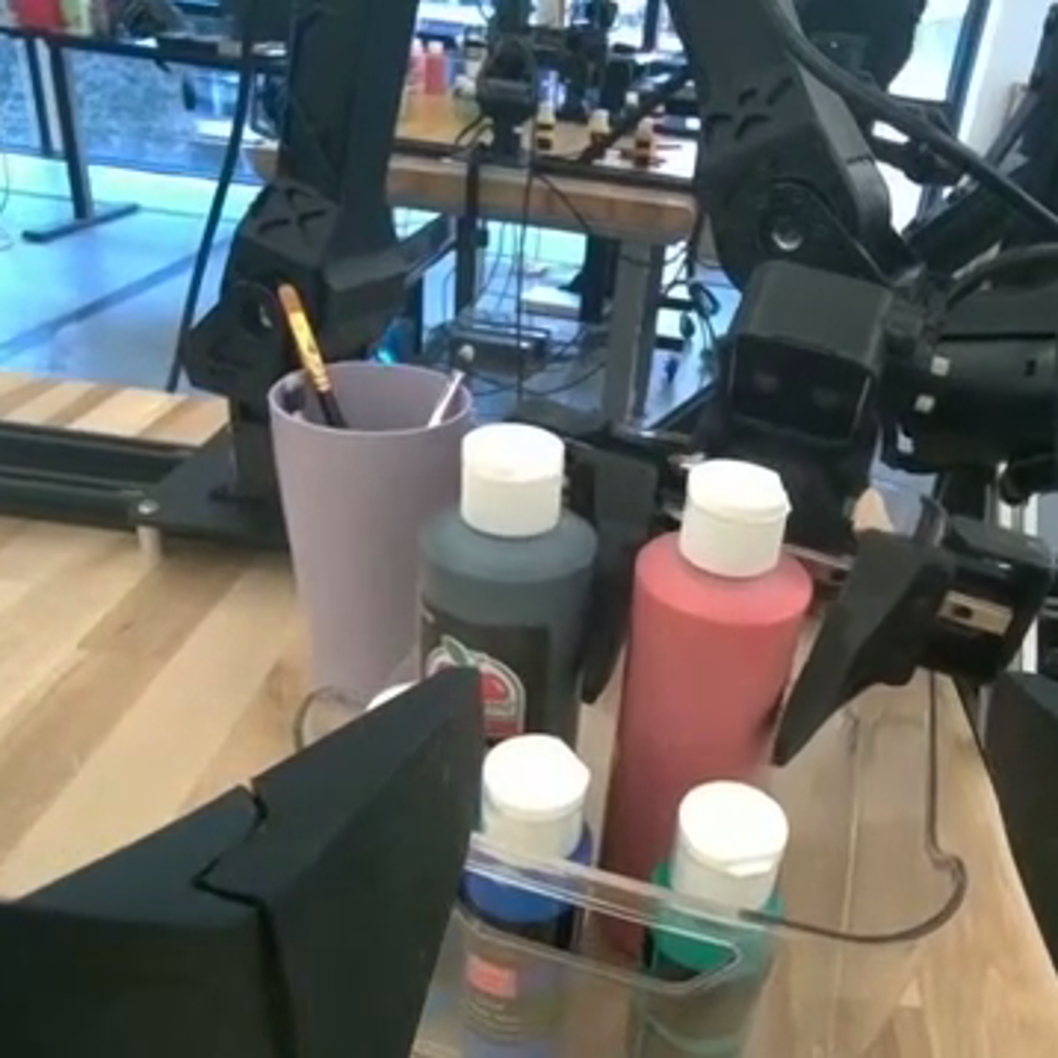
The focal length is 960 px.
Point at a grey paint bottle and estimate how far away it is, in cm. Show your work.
Location: (509, 548)
Edges: (421, 583), (589, 583)
Size in the image = 589 - 421 = 168 px
True size ~ 4.5 cm
Depth = focal length * true size / size in the image = 960 * 4.5 / 168 = 25.7 cm
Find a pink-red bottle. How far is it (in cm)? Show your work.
Location: (719, 595)
Edges: (627, 662), (786, 682)
Size in the image = sqrt((786 - 627)**2 + (682 - 662)**2) = 160 px
True size ~ 4.1 cm
Depth = focal length * true size / size in the image = 960 * 4.1 / 160 = 24.6 cm
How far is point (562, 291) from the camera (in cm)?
321.8
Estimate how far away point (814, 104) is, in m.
0.325
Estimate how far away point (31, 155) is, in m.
4.030
